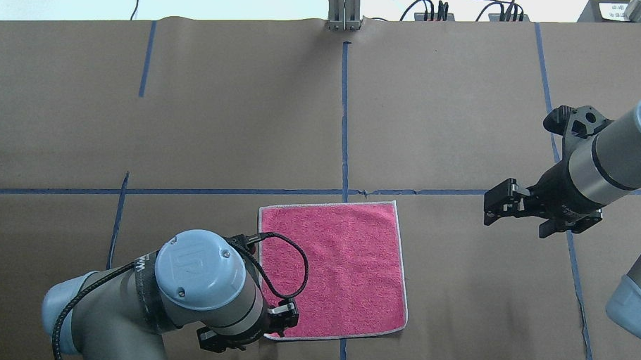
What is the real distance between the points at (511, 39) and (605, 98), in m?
0.22
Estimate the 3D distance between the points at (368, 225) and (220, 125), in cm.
34.9
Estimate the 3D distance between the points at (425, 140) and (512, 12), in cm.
44.3
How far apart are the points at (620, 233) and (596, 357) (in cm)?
23.1
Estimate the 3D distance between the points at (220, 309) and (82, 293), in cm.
12.6
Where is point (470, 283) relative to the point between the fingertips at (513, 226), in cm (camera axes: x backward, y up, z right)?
-10.3, -9.2, -4.0
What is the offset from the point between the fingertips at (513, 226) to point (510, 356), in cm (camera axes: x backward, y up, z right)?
-5.9, -20.7, 1.4
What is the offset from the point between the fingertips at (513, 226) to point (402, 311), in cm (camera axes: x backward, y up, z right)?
-8.1, -13.7, -15.7
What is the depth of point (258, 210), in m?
0.88
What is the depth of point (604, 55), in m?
1.02
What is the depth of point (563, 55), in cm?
101.3
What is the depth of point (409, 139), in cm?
93.8
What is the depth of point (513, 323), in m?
0.82
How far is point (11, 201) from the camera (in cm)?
88.6
